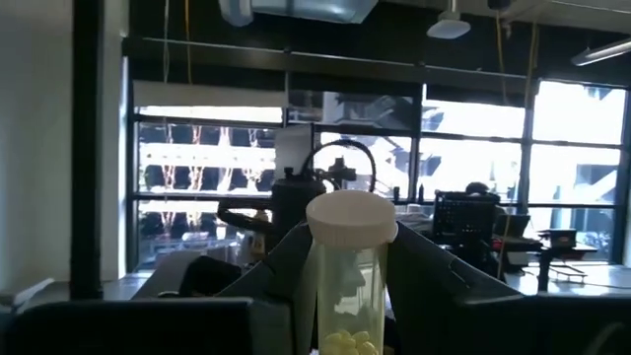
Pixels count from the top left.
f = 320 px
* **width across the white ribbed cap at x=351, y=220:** 2.4 cm
